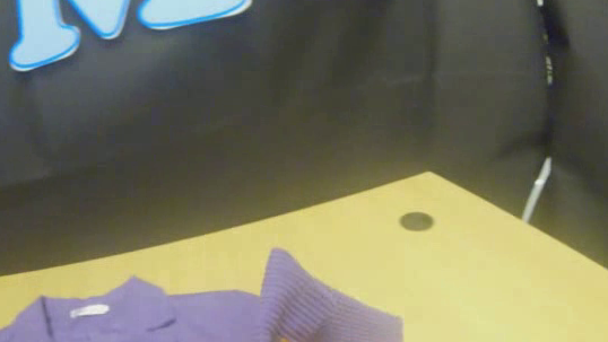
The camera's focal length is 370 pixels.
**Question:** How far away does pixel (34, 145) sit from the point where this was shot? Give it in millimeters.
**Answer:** 398 mm

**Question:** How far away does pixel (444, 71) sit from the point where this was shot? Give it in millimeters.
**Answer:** 587 mm

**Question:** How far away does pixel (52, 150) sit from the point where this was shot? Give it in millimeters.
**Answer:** 410 mm

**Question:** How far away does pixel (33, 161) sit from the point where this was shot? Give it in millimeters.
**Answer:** 404 mm

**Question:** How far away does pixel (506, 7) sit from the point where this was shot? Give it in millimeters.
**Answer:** 552 mm

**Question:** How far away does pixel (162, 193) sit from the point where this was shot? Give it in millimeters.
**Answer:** 487 mm

